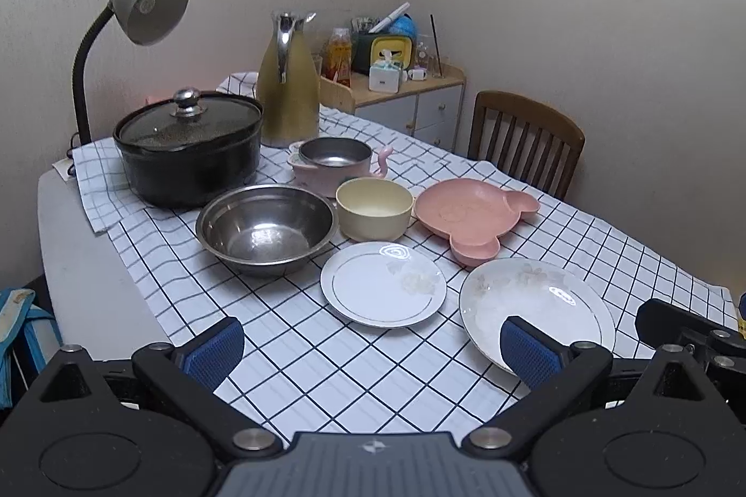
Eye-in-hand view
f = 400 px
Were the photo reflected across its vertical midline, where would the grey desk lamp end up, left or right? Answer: right
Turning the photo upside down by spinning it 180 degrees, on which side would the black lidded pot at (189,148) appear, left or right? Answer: right
